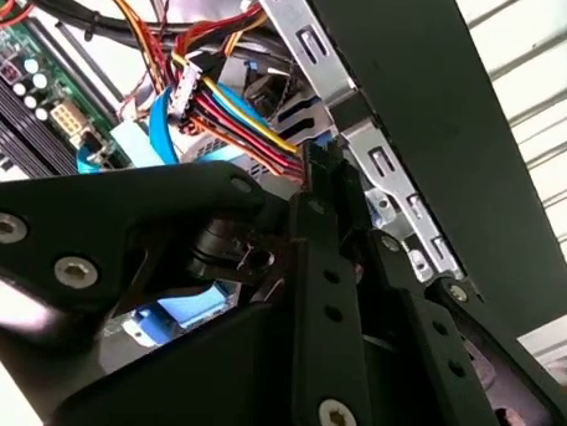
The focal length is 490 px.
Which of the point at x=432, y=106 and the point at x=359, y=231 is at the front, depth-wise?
That's the point at x=359, y=231.
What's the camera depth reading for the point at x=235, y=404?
69 mm.
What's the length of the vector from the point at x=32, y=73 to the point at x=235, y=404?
Roughly 299 mm.
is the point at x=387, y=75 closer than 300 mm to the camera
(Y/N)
Y
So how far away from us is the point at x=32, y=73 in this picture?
303 mm, roughly.
